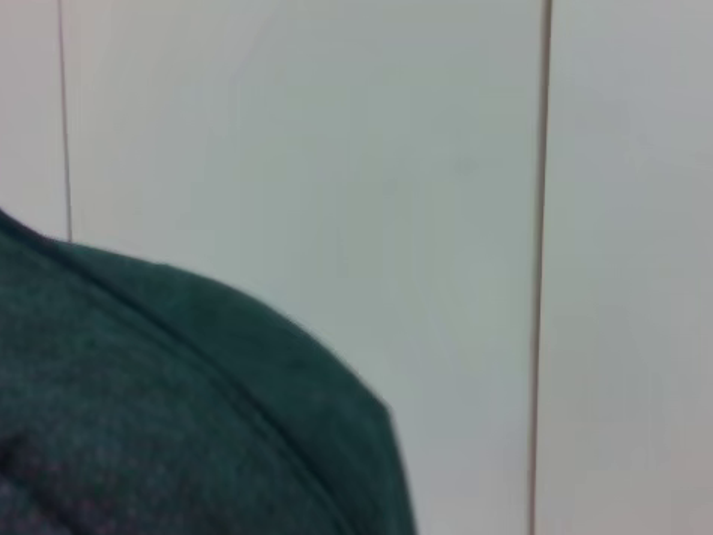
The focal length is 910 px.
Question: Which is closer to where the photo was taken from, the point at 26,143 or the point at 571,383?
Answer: the point at 571,383

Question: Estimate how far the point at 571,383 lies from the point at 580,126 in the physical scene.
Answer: 107mm

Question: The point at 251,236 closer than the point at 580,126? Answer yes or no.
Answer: no

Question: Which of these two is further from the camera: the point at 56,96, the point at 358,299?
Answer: the point at 56,96

